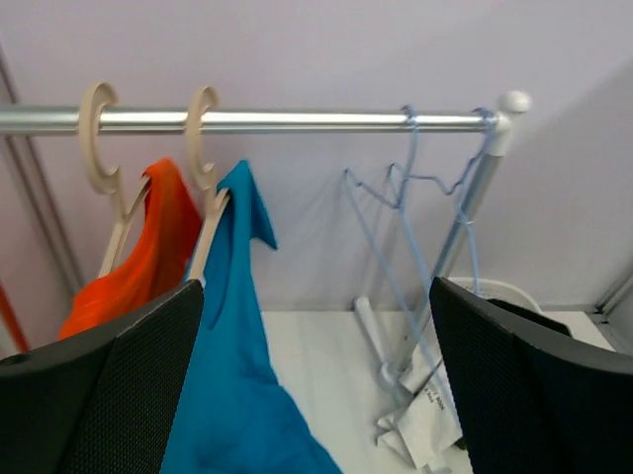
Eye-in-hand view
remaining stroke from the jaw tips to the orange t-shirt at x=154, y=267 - 13 cm
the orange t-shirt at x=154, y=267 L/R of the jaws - Left
